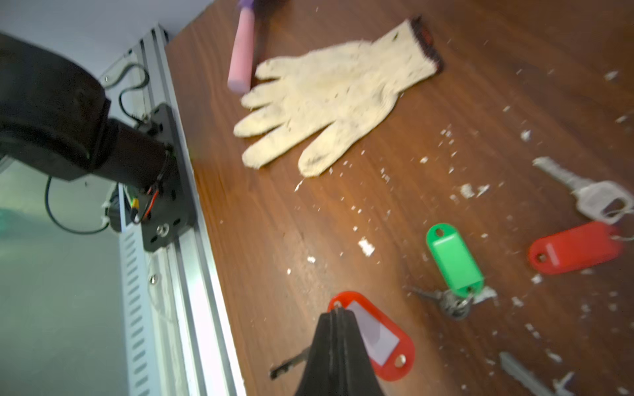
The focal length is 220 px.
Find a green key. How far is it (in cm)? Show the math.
Location: (453, 257)
Endpoints: (439, 269), (470, 253)
Span in the image = √((470 − 439)² + (269 − 253)²) = 35 px
True span ≈ 2.4 cm
Depth = focal length × true span ÷ span in the image = 220 × 2.4 ÷ 35 = 15.1 cm
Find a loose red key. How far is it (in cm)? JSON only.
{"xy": [576, 247], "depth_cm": 13.6}
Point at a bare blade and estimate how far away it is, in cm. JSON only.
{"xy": [521, 374], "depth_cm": 13.2}
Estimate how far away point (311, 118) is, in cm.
24.2
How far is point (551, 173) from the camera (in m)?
0.158
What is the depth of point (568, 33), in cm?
18.4
